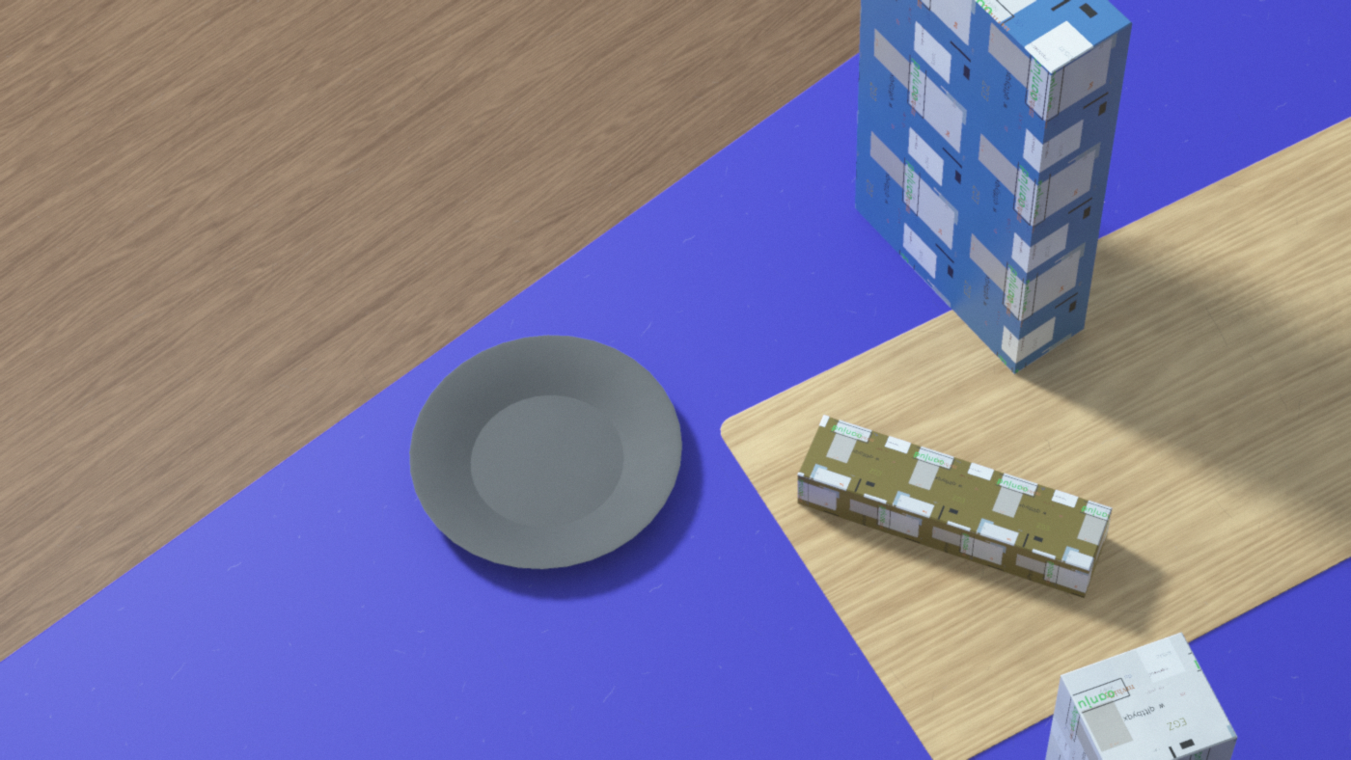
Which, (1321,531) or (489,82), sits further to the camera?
(489,82)

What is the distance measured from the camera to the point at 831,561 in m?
1.728

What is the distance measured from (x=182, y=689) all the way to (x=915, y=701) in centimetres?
45.7

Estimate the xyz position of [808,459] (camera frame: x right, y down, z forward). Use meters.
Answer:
(0.084, 0.051, 1.725)

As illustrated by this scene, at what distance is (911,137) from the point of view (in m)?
1.736

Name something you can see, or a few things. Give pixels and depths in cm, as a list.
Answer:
- box (992,154): 165.0 cm

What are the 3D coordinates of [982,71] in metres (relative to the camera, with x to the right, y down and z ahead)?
(0.182, -0.182, 1.603)

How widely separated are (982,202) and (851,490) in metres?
0.199

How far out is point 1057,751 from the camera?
1.531m

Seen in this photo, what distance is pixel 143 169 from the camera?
295.6 cm

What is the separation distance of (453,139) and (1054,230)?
1378mm

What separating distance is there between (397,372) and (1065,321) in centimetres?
115.0

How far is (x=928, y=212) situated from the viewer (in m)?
1.775

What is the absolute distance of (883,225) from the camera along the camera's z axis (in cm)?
185.0

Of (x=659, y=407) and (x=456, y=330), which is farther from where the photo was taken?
(x=456, y=330)

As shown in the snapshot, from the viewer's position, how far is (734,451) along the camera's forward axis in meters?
1.775

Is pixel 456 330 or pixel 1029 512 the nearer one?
pixel 1029 512

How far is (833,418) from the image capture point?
174.2 cm
